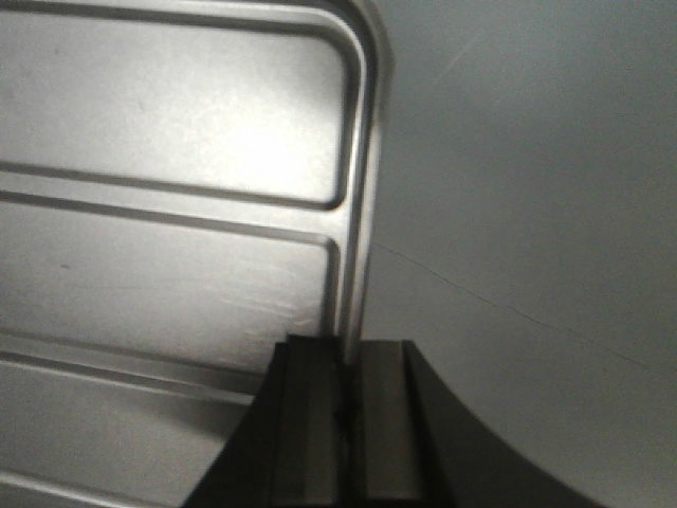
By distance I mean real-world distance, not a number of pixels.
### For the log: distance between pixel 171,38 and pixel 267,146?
3.2 centimeters

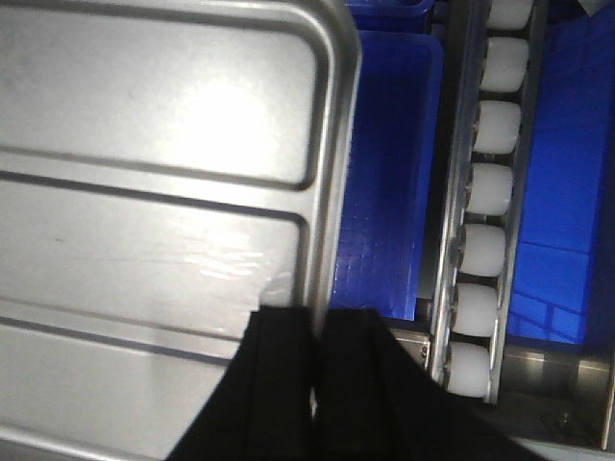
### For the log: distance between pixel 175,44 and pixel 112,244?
5.5 centimeters

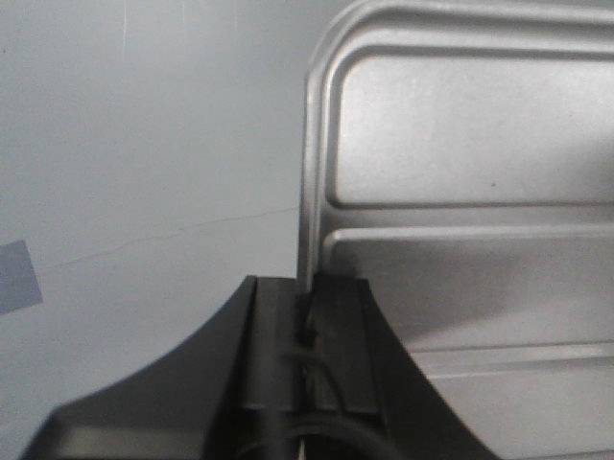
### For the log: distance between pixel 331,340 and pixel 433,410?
2.3 centimeters

